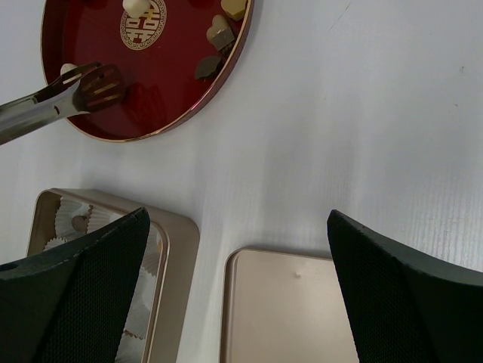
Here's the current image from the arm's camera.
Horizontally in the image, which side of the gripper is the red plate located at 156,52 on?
left
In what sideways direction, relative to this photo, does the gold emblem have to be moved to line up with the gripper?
right
